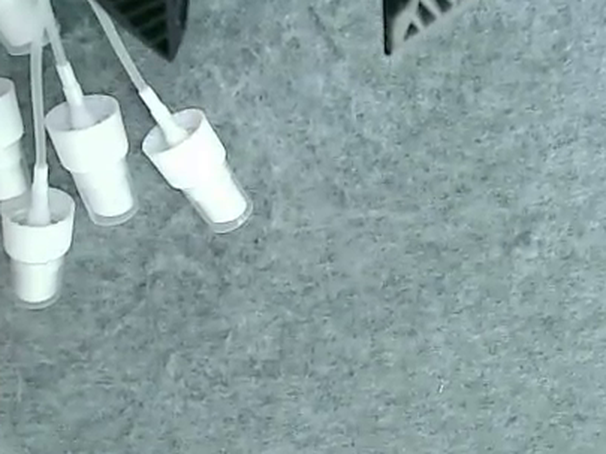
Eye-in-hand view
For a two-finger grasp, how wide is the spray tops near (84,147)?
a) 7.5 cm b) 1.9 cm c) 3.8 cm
b)

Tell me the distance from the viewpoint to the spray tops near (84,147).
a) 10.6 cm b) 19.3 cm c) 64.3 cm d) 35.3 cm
b)

